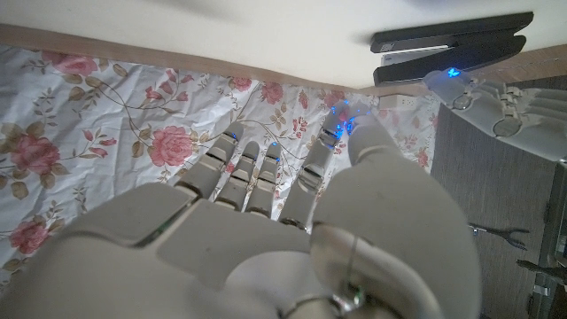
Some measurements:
Measured from the camera, the stapler @ (x=452, y=44) is 240 millimeters away.
Measured from the camera, pixel (x=522, y=189) is 1409 millimeters away.
Measured from the camera, pixel (x=402, y=91) is 726 millimeters away.
Measured from the camera, pixel (x=111, y=18) is 202 millimeters away.
Measured from the camera, pixel (x=63, y=165) is 349 millimeters away.
Measured from the camera, pixel (x=420, y=134) is 862 millimeters away.
The camera depth at pixel (x=76, y=25) is 210 millimeters.
The camera is separated from pixel (x=496, y=284) by 1568 millimeters.
